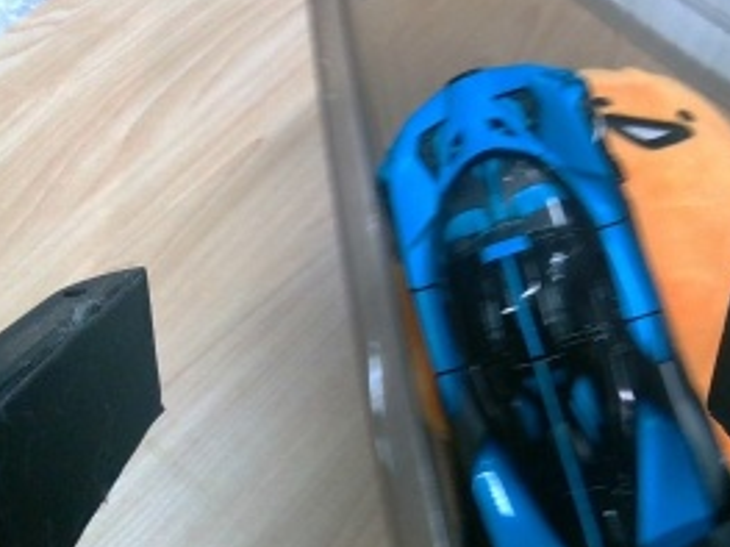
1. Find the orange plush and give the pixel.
(x=703, y=209)
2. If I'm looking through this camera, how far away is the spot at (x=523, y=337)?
About 14.9 centimeters
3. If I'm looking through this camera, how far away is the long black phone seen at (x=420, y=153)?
Long black phone not found
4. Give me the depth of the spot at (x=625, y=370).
About 14.1 centimeters
